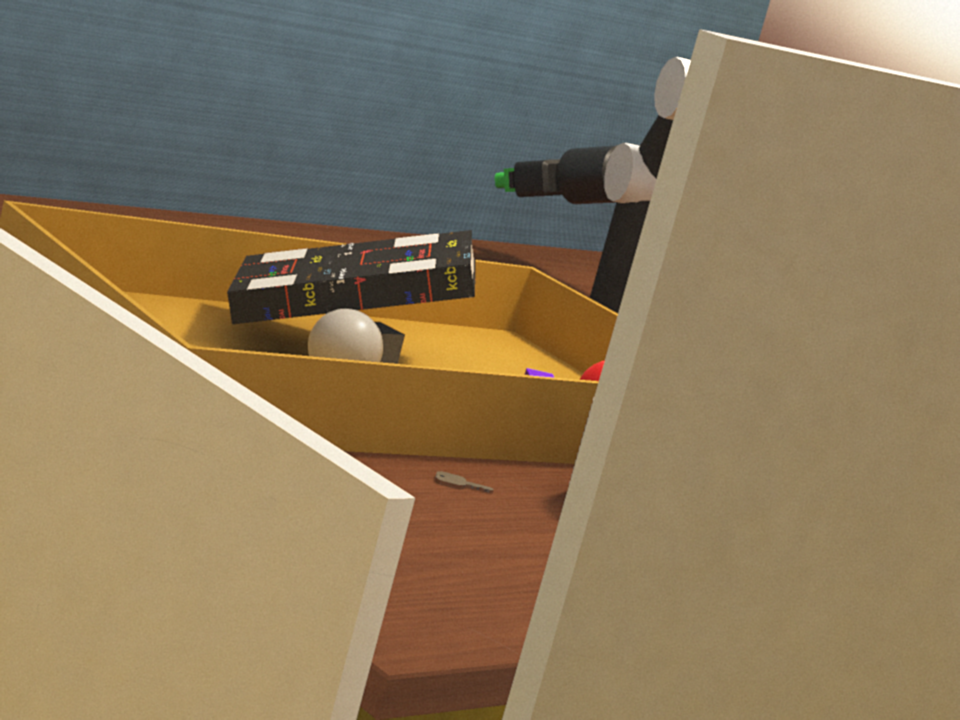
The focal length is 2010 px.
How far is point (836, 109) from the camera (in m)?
1.080
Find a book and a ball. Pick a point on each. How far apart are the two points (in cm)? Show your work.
Book: at (353, 277), depth ≈ 178.5 cm
Ball: at (346, 337), depth ≈ 175.2 cm
Difference in the image plane ≈ 5.4 cm
Depth difference = 178.5 - 175.2 = 3.3 cm
Total distance = √(difference in the image plane² + depth difference²) = √(5.4² + 3.3²) = 6.3 cm
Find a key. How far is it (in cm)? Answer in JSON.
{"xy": [458, 482], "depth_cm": 159.6}
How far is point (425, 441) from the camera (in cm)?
165.0
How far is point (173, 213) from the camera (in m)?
2.313
